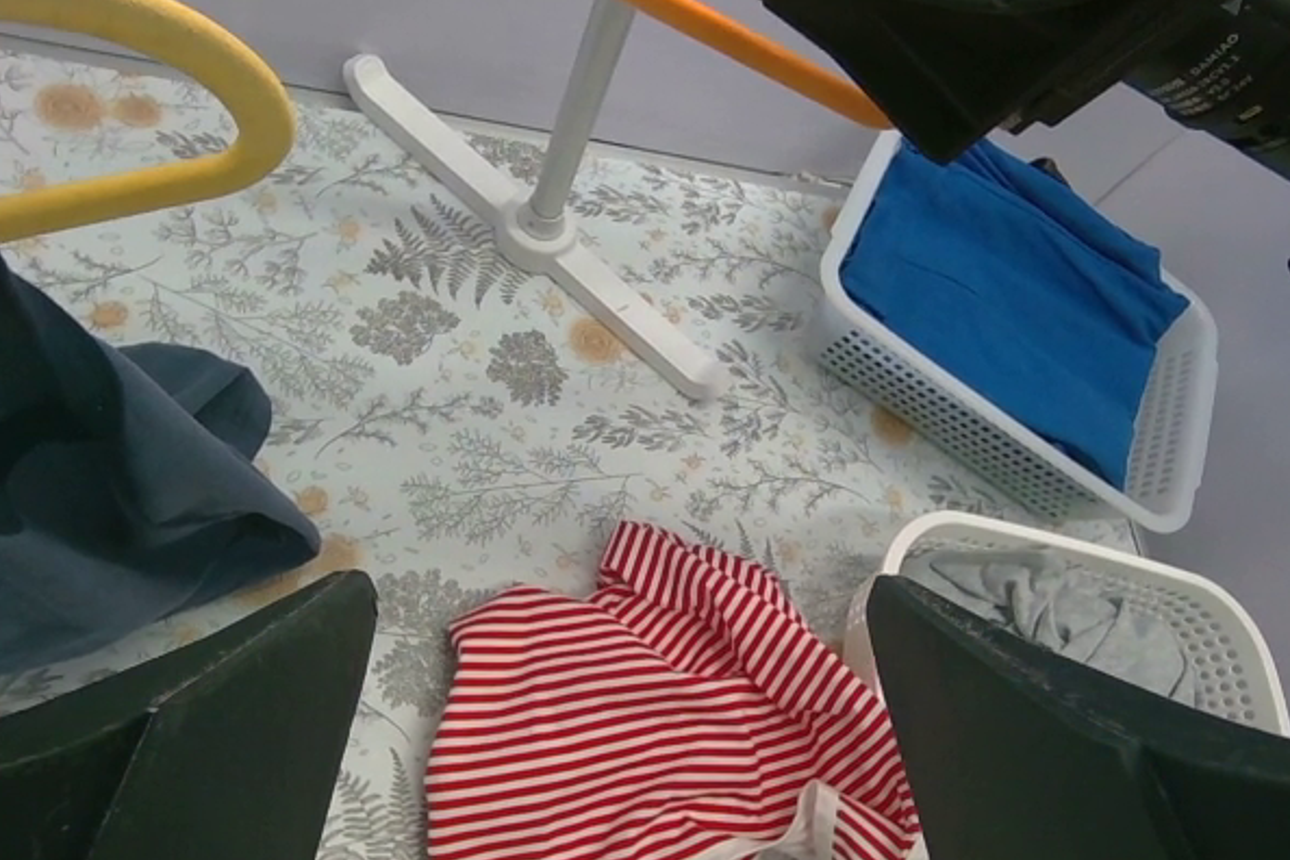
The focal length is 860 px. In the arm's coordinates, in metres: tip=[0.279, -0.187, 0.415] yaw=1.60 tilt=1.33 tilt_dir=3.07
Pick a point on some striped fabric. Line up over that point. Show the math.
Striped fabric: at (648, 732)
Spot straight below the gripper: (368, 789)
Gap right in the picture ≈ 0.147 m
Gap up in the picture ≈ 0.033 m
Picture right, in the arm's axes = (cos(yaw), sin(yaw)) = (cos(1.60), sin(1.60)) = (-0.029, 1.000)
Picture up, in the arm's axes = (-sin(yaw), cos(yaw)) = (-1.000, -0.029)
Move = gap right × picture right + gap up × picture up = 0.147 × (-0.029, 1.000) + 0.033 × (-1.000, -0.029) = (-0.037, 0.146) m
Goal = tip + move = (0.279, -0.187) + (-0.037, 0.146) = (0.242, -0.041) m
Distance to move = √((-0.037)² + 0.146²) = 0.151 m
Lined up to begin with (within 0.02 m)? 0.151 ≥ 0.02, so no
